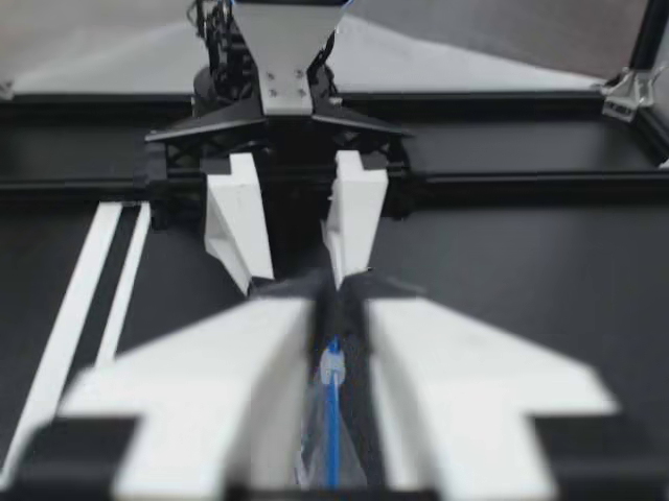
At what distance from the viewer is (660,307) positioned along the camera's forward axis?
512 millimetres

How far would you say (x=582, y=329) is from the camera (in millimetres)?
493

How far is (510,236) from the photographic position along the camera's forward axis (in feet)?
1.883

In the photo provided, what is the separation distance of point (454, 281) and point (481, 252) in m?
0.047

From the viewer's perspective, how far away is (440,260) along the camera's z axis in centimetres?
54.6

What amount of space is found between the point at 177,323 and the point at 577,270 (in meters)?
0.320

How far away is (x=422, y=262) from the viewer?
0.544m

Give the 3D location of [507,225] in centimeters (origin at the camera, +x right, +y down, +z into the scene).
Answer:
(15.5, -3.0, 58.5)

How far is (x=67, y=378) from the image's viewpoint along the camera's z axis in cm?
43.9

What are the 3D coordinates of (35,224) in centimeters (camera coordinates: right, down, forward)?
(-25.0, -3.0, 56.2)

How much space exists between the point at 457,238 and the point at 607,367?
16.5cm

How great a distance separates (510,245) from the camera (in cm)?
56.4

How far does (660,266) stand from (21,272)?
513 mm

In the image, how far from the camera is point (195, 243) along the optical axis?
54.7 centimetres

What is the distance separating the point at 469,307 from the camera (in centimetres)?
50.6

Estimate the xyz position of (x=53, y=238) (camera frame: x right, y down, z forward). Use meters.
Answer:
(-0.229, -0.018, 0.550)
